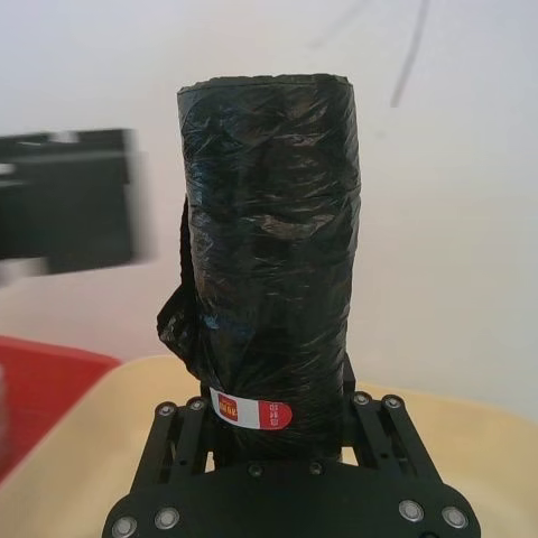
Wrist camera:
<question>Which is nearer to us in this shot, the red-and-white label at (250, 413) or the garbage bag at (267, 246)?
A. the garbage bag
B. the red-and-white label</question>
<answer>A</answer>
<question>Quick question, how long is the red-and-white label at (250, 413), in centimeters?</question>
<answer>2.4cm.</answer>
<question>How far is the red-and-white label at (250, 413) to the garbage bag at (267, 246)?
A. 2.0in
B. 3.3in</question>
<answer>A</answer>
